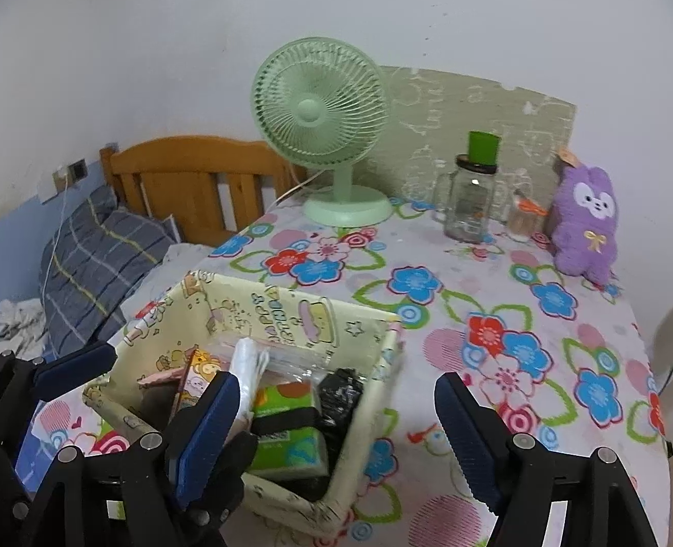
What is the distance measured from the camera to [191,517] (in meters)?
0.063

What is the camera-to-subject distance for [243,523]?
17.7cm

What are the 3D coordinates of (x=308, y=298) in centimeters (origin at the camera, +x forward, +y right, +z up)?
(24.4, -2.1, -1.9)

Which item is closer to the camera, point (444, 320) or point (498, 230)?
point (444, 320)

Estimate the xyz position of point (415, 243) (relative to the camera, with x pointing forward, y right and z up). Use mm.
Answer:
(502, 128, 49)

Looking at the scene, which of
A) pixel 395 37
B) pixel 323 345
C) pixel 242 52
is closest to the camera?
pixel 323 345

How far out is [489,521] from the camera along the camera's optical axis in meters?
0.168

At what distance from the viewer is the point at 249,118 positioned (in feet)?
2.306

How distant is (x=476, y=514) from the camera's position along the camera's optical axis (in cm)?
17.5

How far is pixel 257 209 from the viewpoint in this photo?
0.822 metres

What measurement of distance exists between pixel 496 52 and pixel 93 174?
1430mm

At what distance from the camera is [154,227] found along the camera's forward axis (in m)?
0.898

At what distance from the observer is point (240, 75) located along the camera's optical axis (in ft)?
2.110

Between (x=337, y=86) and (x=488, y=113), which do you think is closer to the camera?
(x=337, y=86)

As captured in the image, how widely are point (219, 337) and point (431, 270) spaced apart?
30.0 centimetres

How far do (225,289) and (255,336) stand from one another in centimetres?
5.2

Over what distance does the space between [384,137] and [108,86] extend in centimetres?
108.3

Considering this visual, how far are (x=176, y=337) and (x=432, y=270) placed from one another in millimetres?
345

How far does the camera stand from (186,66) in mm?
671

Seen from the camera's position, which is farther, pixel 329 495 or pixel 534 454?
pixel 329 495

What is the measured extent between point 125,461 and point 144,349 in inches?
7.54

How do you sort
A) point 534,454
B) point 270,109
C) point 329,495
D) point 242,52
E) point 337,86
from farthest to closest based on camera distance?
point 242,52 → point 270,109 → point 337,86 → point 329,495 → point 534,454

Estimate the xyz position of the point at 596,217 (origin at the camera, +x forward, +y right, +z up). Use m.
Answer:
(0.392, 0.438, 0.103)
